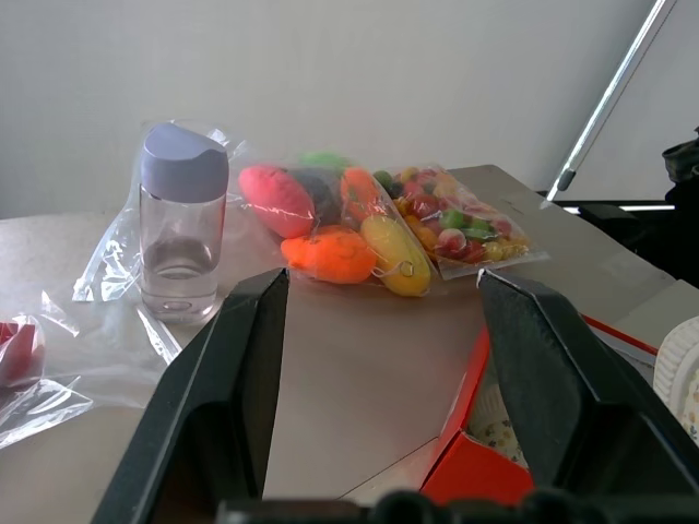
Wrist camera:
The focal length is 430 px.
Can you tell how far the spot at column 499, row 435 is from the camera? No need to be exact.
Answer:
From the lens, the spot at column 499, row 435 is about 30 cm away.
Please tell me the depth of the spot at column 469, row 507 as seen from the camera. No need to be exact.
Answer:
Along the camera's viewing axis, the spot at column 469, row 507 is 5 cm out.
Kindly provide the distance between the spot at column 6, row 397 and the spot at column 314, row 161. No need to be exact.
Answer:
distance from the spot at column 6, row 397 to the spot at column 314, row 161 is roughly 35 cm
